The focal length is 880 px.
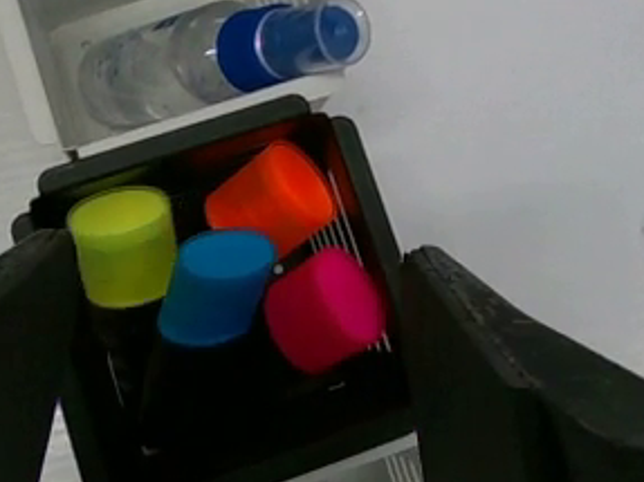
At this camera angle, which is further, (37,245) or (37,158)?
(37,158)

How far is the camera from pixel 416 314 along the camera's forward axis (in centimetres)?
13.3

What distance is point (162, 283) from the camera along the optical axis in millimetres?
229

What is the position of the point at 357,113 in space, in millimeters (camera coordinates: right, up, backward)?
(13, 48, -329)

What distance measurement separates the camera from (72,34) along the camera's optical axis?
31.3 centimetres

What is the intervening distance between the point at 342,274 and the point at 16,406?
0.112m

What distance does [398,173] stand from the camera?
1.075 feet

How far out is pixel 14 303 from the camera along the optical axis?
0.116 metres

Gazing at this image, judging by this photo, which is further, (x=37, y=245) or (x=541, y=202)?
(x=541, y=202)

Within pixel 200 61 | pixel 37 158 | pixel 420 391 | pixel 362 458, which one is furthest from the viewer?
pixel 37 158

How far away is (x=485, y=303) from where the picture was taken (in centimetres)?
11.4

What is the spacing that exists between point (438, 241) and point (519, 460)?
0.248 meters

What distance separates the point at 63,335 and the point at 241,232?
0.083 metres

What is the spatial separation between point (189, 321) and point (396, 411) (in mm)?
57

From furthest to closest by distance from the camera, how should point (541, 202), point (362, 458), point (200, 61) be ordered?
point (541, 202), point (200, 61), point (362, 458)

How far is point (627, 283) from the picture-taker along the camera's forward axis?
1.097 ft

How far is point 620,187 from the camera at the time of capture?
0.339 meters

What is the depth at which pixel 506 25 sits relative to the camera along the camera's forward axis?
0.341 m

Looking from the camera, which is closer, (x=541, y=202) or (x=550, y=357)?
(x=550, y=357)

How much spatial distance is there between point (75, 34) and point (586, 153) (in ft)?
0.646

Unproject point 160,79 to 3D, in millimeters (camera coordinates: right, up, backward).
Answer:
(-47, 47, -251)

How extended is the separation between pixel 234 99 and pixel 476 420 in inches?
5.36

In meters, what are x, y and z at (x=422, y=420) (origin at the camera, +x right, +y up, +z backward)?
(0.014, -0.025, -0.128)
